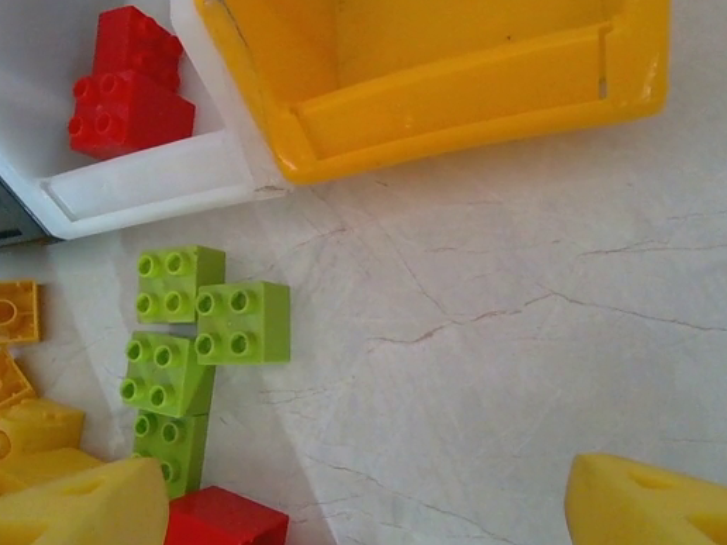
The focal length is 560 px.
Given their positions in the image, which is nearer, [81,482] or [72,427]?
[81,482]

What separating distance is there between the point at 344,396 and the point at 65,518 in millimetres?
147

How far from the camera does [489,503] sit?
0.607ft

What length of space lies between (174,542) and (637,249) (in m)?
0.19

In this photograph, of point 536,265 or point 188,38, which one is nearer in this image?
point 188,38

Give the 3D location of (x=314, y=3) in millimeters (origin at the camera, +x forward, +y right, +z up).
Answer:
(210, -19, 102)

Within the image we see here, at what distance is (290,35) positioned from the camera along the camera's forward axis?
0.19 metres

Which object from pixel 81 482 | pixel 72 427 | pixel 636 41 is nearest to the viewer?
pixel 81 482

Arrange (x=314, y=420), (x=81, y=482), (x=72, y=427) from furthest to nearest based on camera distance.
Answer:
(x=72, y=427) > (x=314, y=420) > (x=81, y=482)

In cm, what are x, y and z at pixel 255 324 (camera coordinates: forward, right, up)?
(20.8, -4.1, -2.0)

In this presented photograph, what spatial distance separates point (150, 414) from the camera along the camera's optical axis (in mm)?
232

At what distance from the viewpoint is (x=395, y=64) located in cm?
21.5

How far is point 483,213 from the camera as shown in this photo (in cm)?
19.8

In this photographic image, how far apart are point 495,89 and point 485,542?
0.14m

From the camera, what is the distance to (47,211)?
232 millimetres

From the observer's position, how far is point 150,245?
261mm

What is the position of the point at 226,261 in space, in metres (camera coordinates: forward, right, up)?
(0.242, -0.060, 0.005)

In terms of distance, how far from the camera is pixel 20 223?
242 millimetres

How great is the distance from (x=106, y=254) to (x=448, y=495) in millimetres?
197

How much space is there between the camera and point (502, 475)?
185 millimetres

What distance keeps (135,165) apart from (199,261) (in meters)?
0.04

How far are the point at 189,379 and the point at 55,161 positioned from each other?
111 millimetres
